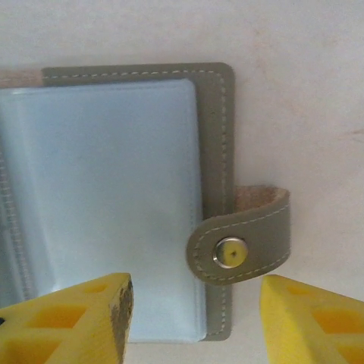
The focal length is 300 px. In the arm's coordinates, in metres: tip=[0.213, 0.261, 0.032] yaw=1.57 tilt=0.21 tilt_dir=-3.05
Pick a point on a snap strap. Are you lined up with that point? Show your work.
Snap strap: at (243, 241)
Going straight down, the gripper lands at: (196, 288)
Offset right in the image ≈ 0.015 m
Offset up in the image ≈ 0.016 m
Image right, in the arm's axes = (cos(yaw), sin(yaw)) = (cos(1.57), sin(1.57)) = (0.001, 1.000)
Image up, in the arm's axes = (-sin(yaw), cos(yaw)) = (-1.000, 0.001)
Move = offset right * image right + offset up * image up = 0.015 * (0.001, 1.000) + 0.016 * (-1.000, 0.001) = (-0.016, 0.015) m
Goal = tip + move = (0.213, 0.261) + (-0.016, 0.015) = (0.197, 0.276) m
Length of the move = sqrt((-0.016)^2 + 0.015^2) = 0.022 m
Lined up (within 0.02 m)? 0.022 >= 0.02, so no
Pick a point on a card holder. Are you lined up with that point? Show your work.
Card holder: at (96, 189)
Going straight down, the gripper lands at: (196, 288)
Offset right in the image ≈ -0.036 m
Offset up in the image ≈ 0.027 m
Image right, in the arm's axes = (cos(yaw), sin(yaw)) = (cos(1.57), sin(1.57)) = (0.001, 1.000)
Image up, in the arm's axes = (-sin(yaw), cos(yaw)) = (-1.000, 0.001)
Move = offset right * image right + offset up * image up = -0.036 * (0.001, 1.000) + 0.027 * (-1.000, 0.001) = (-0.027, -0.036) m
Goal = tip + move = (0.213, 0.261) + (-0.027, -0.036) = (0.186, 0.225) m
Length of the move = sqrt((-0.027)^2 + (-0.036)^2) = 0.045 m
Lined up (within 0.02 m)? 0.045 >= 0.02, so no
